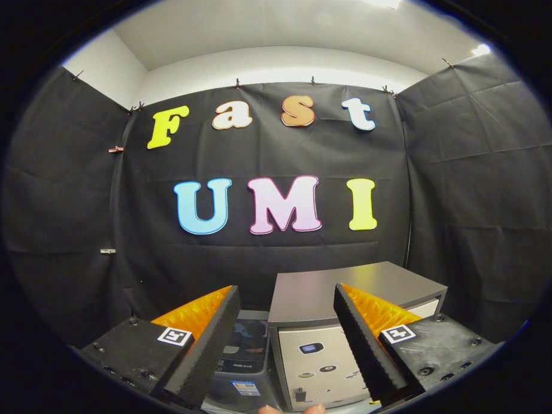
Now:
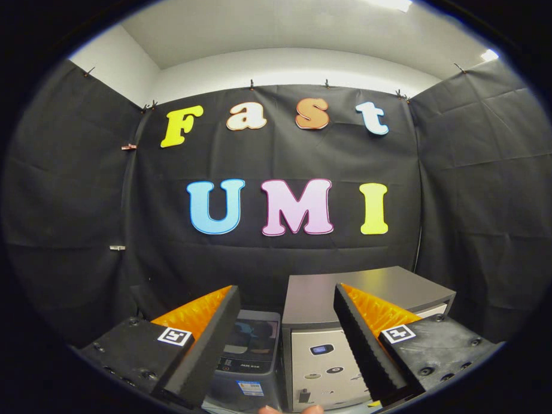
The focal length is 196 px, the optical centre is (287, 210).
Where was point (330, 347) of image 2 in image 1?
[320, 346]
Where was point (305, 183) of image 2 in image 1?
[291, 180]
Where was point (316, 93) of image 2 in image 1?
[302, 91]
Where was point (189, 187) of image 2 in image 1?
[176, 187]
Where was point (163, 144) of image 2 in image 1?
[149, 145]
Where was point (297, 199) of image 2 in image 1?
[284, 196]
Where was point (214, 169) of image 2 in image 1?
[201, 169]
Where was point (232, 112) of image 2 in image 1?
[218, 112]
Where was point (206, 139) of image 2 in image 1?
[192, 139]
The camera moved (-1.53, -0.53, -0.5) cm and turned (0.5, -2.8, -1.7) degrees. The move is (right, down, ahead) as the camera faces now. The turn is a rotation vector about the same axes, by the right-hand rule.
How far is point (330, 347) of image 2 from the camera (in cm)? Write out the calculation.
In image 1: (320, 346)
Lens distortion: too large to triangulate
Depth ≈ 28.4 cm
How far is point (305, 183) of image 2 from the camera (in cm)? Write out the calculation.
In image 1: (291, 180)
Lens distortion: small
With the camera's turn undone = (291, 180) rotated by (-0.5, 2.8, 1.7) degrees = (301, 182)
Disparity in x = 301 − 305 = -4 px, too small to triangulate
Depth ≈ 97.4 cm
